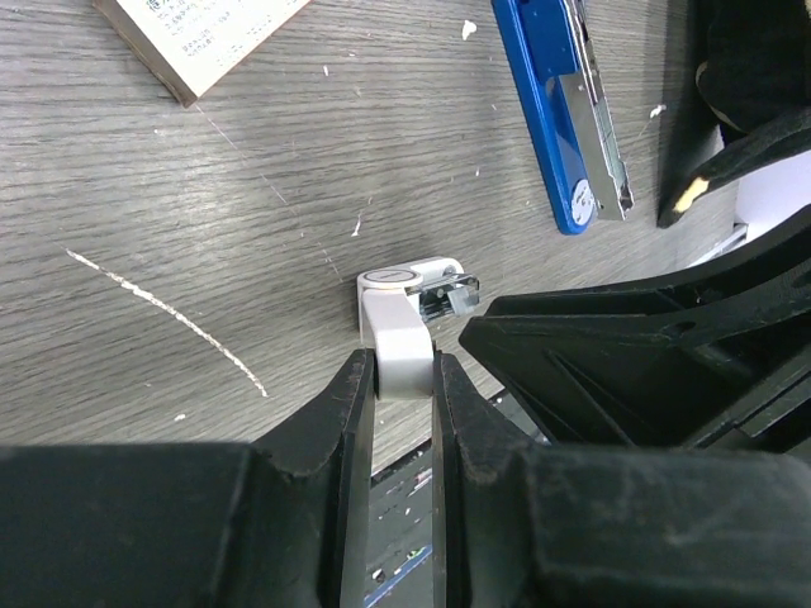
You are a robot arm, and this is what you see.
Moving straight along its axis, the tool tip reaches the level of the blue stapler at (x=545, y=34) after 163 mm.
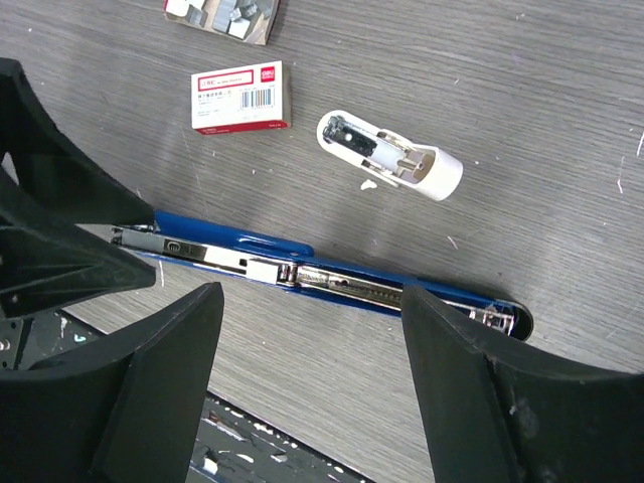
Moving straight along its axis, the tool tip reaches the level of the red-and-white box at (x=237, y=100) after 161 mm.
